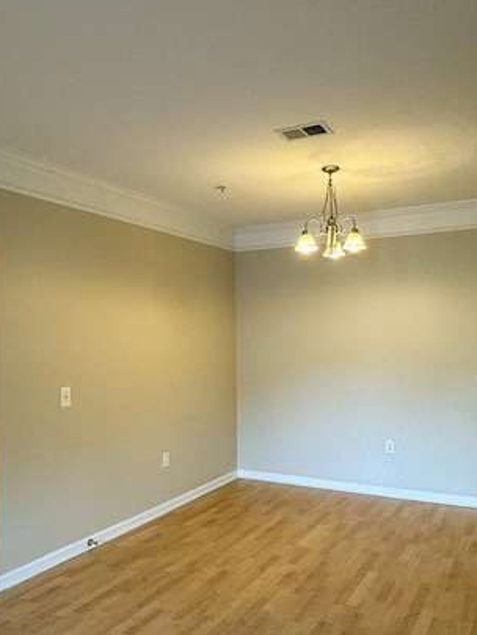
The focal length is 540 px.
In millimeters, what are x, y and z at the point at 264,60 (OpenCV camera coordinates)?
(113, -1065, 2242)

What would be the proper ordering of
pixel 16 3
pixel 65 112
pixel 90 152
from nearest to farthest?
pixel 16 3, pixel 65 112, pixel 90 152

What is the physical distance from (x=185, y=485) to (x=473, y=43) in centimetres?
426

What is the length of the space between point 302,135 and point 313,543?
2.91m

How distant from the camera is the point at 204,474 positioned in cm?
538

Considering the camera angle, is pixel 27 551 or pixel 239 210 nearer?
pixel 27 551

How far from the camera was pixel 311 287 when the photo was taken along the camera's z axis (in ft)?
18.2

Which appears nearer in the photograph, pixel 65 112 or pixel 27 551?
pixel 65 112

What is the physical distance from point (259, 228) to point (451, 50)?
365 cm

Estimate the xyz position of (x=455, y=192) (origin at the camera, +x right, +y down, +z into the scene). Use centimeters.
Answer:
(181, -103, 439)

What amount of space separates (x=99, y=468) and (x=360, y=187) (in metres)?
2.97

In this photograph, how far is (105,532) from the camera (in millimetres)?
4111

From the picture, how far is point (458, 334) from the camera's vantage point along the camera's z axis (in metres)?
4.80

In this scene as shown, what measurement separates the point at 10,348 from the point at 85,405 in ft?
2.50

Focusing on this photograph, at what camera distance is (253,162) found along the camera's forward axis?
3.55m

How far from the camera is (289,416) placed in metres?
5.66

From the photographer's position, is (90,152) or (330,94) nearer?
(330,94)

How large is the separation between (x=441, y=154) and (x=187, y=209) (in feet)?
7.66

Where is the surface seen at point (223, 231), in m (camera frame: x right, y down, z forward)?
(-0.15, -0.91, 5.70)

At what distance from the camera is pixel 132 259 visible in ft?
14.7

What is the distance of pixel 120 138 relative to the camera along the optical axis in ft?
10.3

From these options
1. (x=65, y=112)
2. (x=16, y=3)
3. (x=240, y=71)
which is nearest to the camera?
(x=16, y=3)

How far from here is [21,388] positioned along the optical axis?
3.52 m
